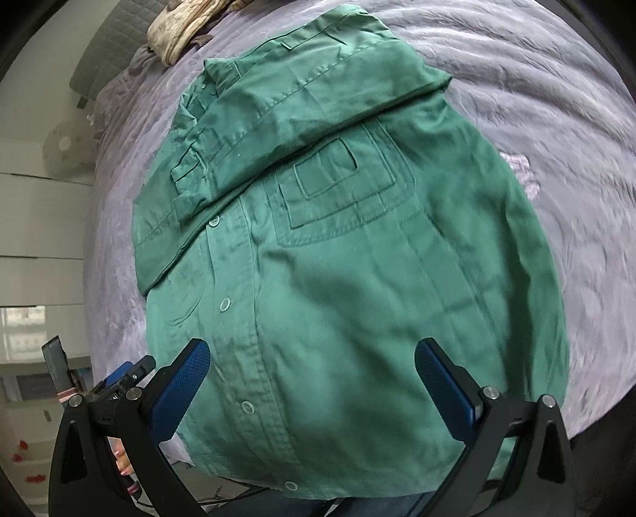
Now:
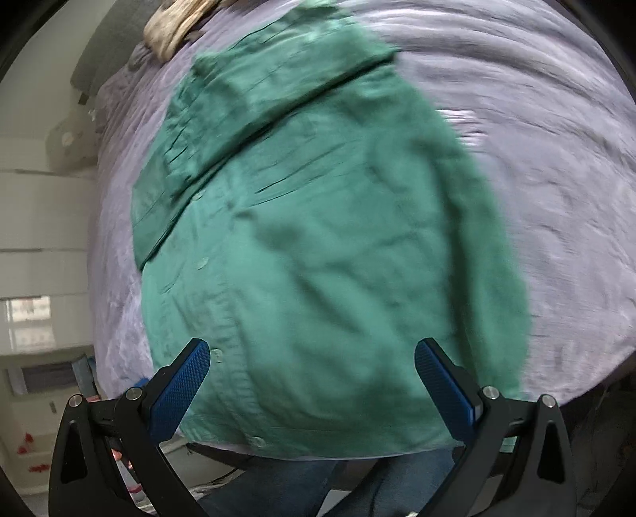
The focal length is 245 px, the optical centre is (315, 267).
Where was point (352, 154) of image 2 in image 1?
[407, 196]
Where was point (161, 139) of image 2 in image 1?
[166, 152]
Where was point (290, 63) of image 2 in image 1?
[324, 77]
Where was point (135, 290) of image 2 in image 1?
[138, 316]
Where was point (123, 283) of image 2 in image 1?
[124, 306]
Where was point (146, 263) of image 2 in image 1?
[151, 290]
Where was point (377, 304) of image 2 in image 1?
hidden
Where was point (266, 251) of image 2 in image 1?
[310, 305]
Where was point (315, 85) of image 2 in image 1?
[362, 109]
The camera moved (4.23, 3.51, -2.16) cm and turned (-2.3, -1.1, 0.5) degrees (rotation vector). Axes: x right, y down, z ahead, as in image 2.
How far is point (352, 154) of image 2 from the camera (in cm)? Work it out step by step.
Same point in image 1: (407, 196)
Lens distortion: too large to triangulate
Estimated depth ~ 19.6 cm
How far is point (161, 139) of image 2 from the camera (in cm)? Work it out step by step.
Same point in image 1: (166, 152)
Lens distortion: too large to triangulate
Estimated depth ~ 37.2 cm
